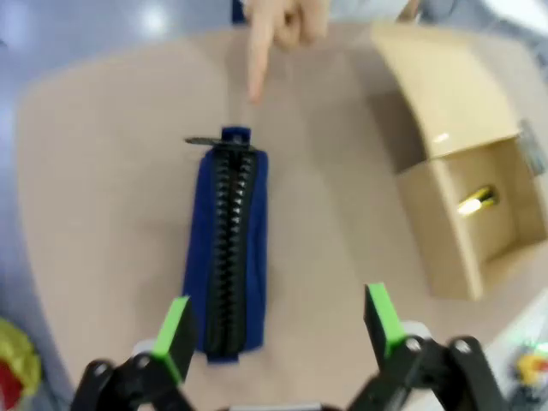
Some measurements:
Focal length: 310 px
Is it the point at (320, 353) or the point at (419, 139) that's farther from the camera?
The point at (419, 139)
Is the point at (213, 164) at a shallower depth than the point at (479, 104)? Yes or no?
Yes
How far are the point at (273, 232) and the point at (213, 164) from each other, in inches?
~5.0 in
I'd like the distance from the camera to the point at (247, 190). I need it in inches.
~10.5 in
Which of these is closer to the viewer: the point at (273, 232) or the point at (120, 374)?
The point at (120, 374)
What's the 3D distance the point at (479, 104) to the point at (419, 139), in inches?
~4.6 in
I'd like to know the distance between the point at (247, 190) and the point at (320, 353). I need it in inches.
~8.8 in
